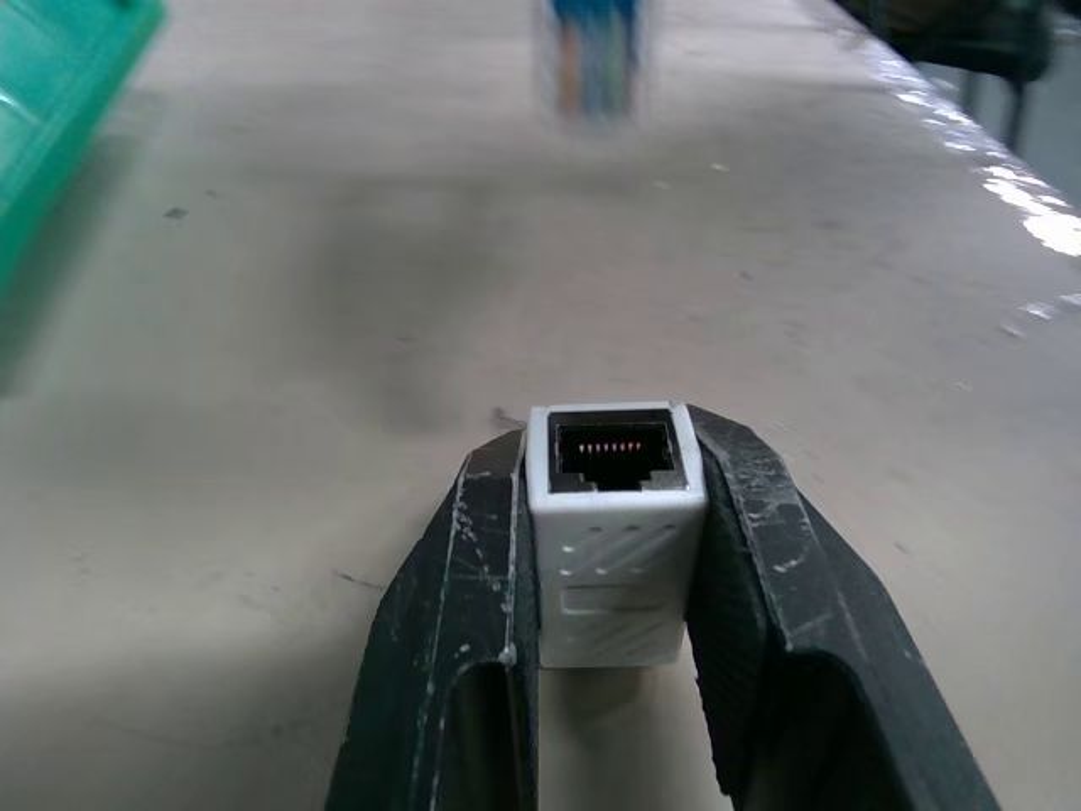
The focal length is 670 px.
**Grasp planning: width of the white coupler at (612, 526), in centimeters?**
1.8

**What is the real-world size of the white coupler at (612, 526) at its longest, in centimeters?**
3.4

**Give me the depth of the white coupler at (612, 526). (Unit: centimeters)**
7.3

